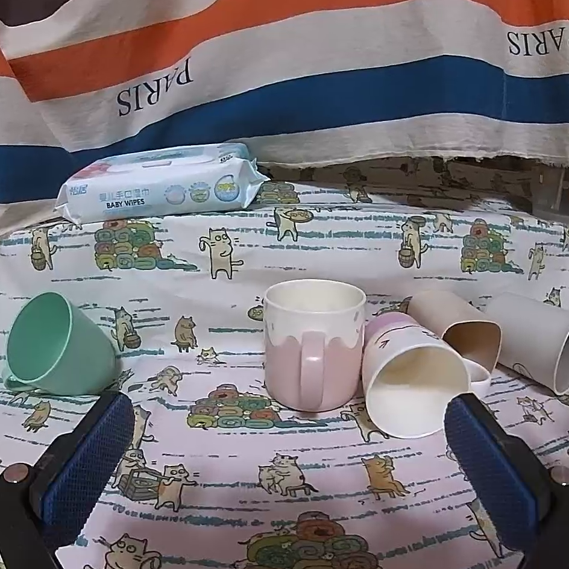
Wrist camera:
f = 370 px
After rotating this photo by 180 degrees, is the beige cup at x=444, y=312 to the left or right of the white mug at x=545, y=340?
right
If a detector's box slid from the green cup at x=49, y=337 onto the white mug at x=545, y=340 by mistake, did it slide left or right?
right
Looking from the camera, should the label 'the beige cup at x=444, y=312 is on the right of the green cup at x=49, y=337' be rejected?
no
